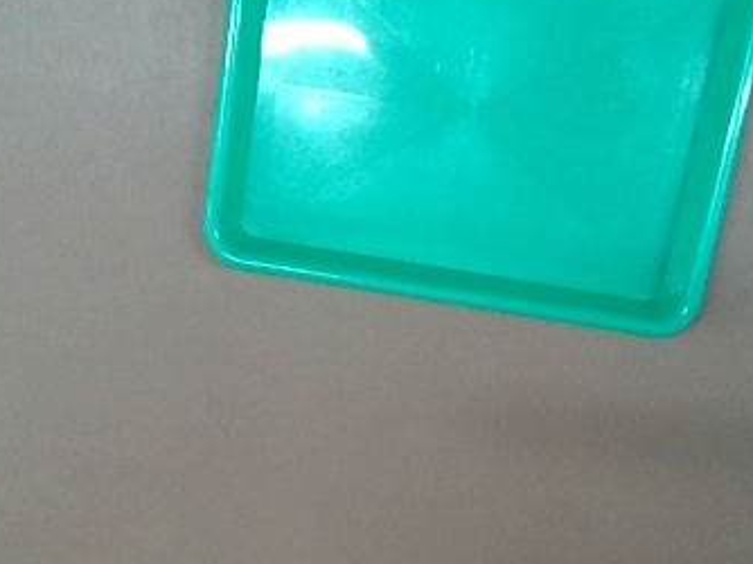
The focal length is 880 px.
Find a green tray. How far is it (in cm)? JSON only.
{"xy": [483, 102], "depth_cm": 58.4}
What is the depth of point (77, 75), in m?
0.600
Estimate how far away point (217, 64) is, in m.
0.592
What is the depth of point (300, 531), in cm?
66.5
